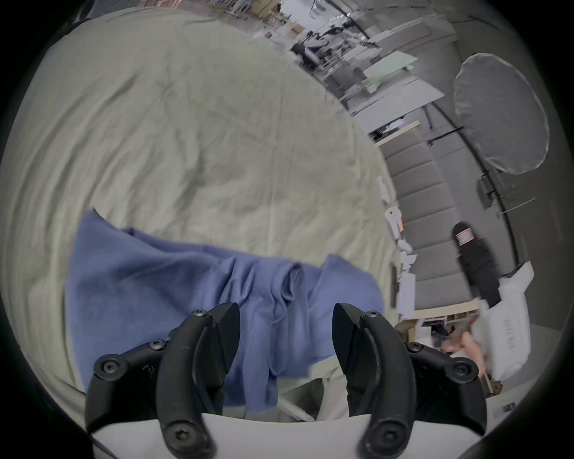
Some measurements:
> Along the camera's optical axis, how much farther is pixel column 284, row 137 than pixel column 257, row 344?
148 millimetres.
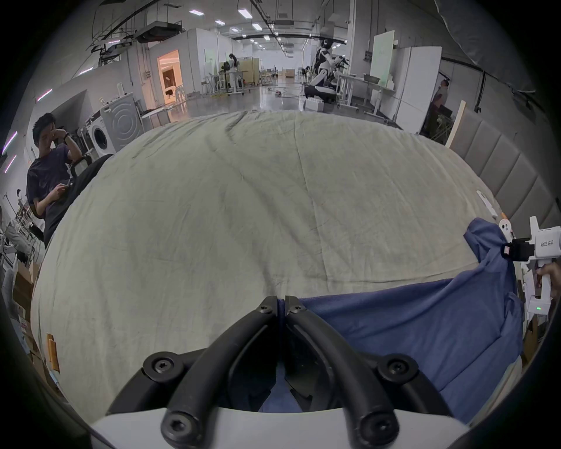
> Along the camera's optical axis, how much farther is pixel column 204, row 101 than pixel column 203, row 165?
3264 millimetres.
